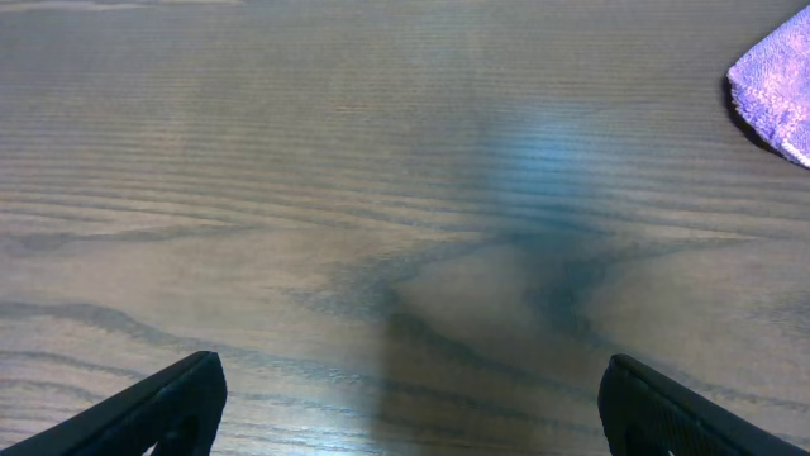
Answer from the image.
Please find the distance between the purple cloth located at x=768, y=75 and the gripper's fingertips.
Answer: The fingertips are 26 cm from the purple cloth located at x=768, y=75.
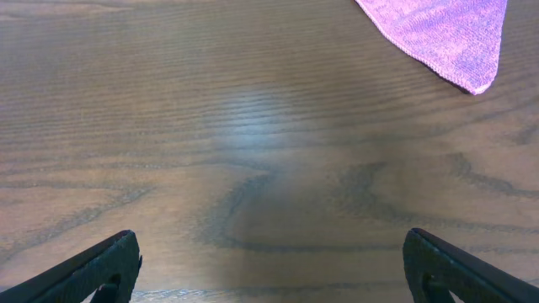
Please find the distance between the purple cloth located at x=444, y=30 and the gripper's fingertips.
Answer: The fingertips are 25 cm from the purple cloth located at x=444, y=30.
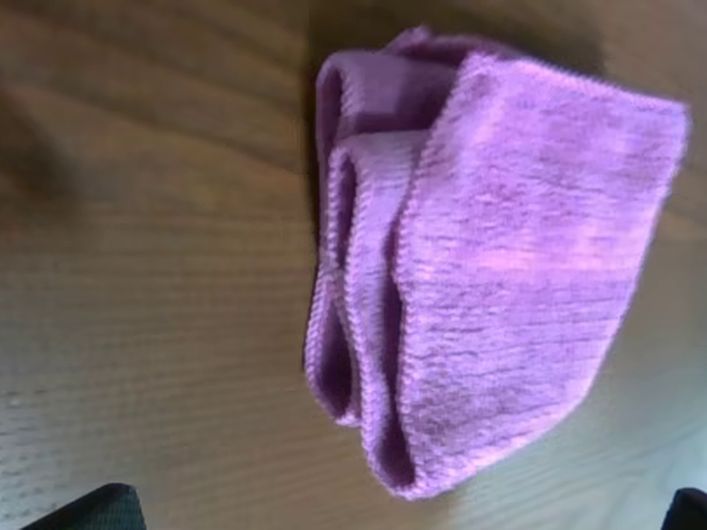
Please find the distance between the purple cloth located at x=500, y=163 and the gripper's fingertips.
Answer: The fingertips are 11 cm from the purple cloth located at x=500, y=163.
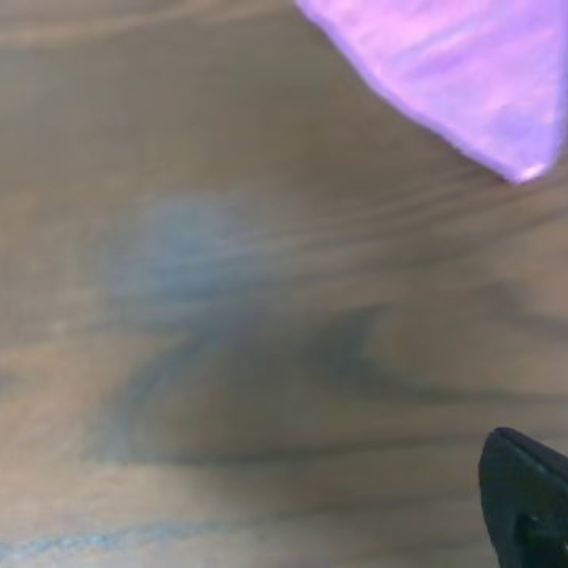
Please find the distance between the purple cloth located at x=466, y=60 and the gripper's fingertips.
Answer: The fingertips are 26 cm from the purple cloth located at x=466, y=60.
